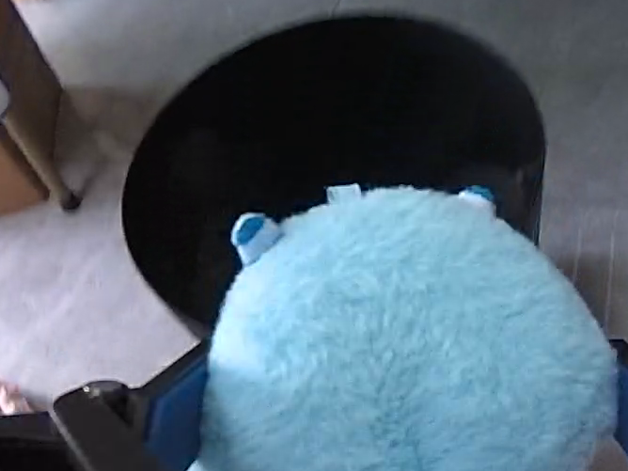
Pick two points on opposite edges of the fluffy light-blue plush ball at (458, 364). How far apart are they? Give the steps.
True size ≈ 7.3 cm
Edge pixels: (206, 361), (619, 367)
Size in pixels = sqrt((619 - 206)^2 + (367 - 361)^2) = 413 px
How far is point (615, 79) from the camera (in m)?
0.74
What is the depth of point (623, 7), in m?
0.81
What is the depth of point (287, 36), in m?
0.41
